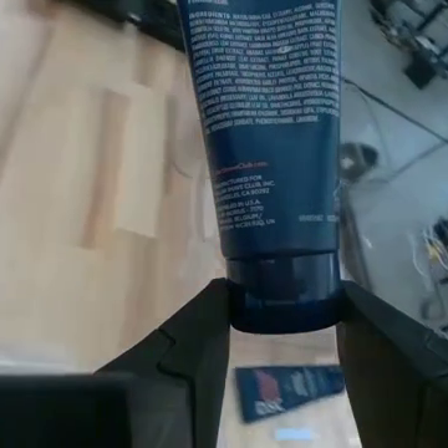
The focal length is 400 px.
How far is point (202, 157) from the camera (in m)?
0.47
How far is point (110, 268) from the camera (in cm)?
33.7
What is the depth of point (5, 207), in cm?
31.4
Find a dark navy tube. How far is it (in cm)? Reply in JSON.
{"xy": [261, 42], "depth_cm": 9.6}
